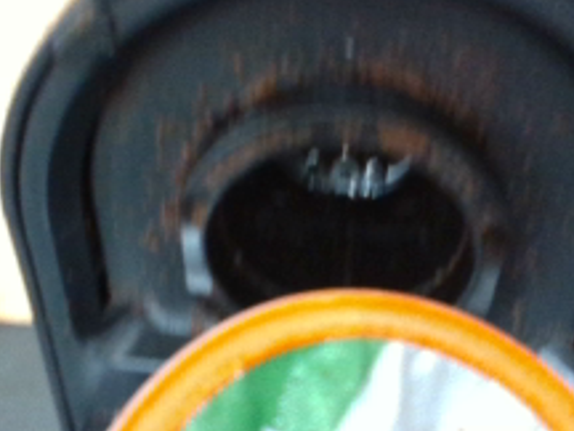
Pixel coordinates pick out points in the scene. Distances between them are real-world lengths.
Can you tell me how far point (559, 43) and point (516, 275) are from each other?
0.050m

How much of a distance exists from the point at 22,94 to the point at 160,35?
0.95 inches

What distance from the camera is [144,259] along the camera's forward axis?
16.0 centimetres

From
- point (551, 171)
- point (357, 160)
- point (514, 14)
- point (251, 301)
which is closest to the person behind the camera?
point (514, 14)

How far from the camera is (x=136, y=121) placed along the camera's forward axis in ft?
0.458

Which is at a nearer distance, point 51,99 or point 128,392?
point 51,99

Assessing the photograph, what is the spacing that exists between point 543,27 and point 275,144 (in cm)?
4.3

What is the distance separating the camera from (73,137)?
0.136 m

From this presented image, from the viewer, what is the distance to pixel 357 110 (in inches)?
4.97

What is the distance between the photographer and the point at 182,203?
143 millimetres

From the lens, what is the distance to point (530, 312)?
157 millimetres

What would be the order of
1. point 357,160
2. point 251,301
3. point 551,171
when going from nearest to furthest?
point 551,171, point 251,301, point 357,160

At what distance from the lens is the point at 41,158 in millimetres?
136

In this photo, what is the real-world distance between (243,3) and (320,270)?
0.222ft

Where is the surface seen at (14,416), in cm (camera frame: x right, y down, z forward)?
(-17.4, 12.8, 51.6)

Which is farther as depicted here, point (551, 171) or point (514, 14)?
point (551, 171)

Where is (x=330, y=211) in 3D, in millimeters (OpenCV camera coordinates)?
(10, -1, 183)

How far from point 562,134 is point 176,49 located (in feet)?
0.207

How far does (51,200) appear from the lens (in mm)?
143

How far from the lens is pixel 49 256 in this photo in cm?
15.0

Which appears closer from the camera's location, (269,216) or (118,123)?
(118,123)

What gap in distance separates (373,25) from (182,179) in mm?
45

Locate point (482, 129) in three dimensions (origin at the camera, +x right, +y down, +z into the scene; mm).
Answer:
(32, -14, 133)
